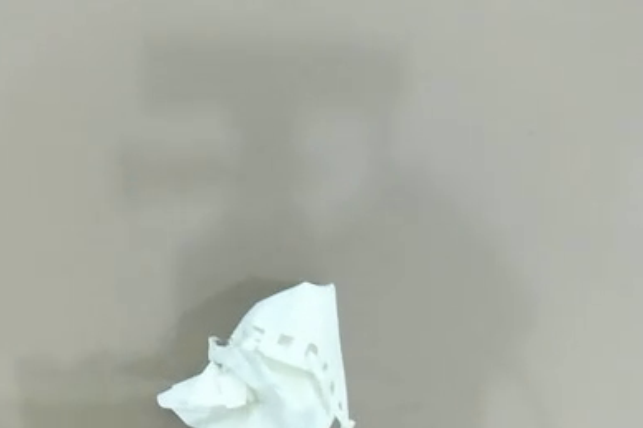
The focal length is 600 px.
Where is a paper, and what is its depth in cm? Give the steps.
Location: (266, 397)
Endpoints: (177, 413), (341, 355)
Size in pixels = sqrt((341 - 177)^2 + (413 - 355)^2) = 174 px
Actual size: about 5.3 cm
Depth = focal length * actual size / size in pixels = 600 * 5.3 / 174 = 18.3 cm
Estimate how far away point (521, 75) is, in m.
0.171
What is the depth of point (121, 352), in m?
0.190
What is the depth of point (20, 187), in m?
0.182
